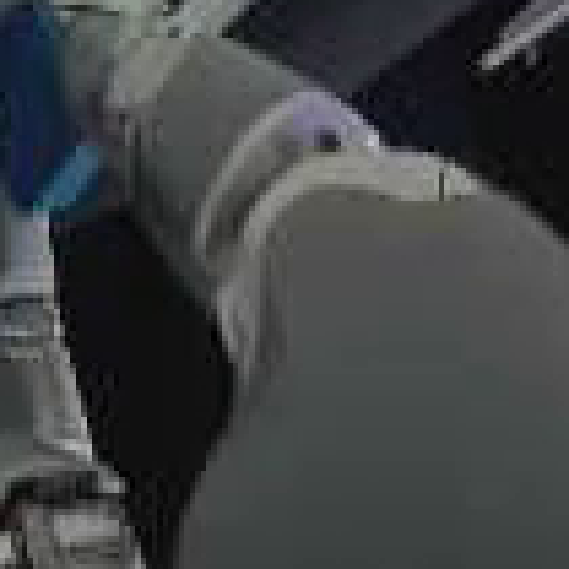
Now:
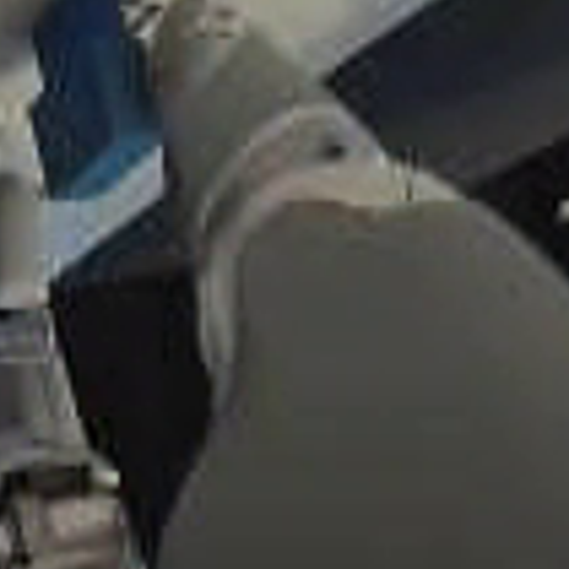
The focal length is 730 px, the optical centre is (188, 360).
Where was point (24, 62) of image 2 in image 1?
out of view
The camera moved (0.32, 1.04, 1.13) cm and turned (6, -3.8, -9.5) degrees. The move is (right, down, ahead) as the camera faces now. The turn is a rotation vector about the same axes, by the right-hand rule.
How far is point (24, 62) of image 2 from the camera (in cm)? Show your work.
Match in image 1: out of view, so can't triangulate
Depth: about 13.8 cm
